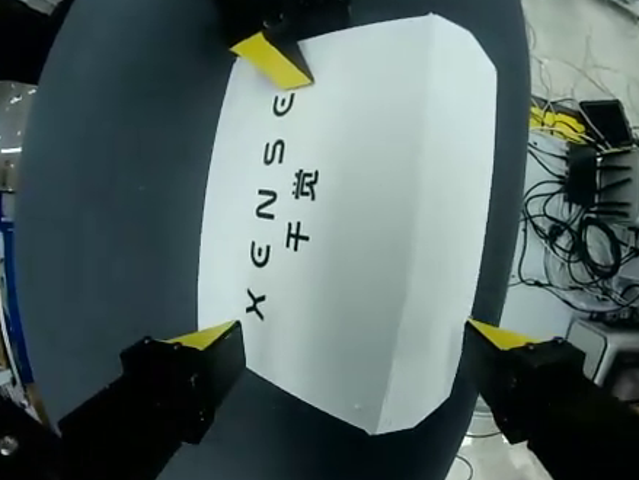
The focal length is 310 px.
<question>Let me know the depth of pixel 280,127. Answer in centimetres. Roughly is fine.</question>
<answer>Approx. 16 centimetres.</answer>
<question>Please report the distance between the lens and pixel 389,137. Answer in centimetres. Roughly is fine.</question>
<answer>Approx. 12 centimetres.</answer>
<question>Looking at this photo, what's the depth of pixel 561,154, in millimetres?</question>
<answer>Approx. 723 millimetres.</answer>
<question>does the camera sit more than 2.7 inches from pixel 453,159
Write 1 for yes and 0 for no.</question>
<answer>1</answer>
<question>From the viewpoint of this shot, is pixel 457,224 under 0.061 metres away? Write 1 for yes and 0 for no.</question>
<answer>0</answer>
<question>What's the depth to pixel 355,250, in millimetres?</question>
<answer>Approx. 130 millimetres.</answer>
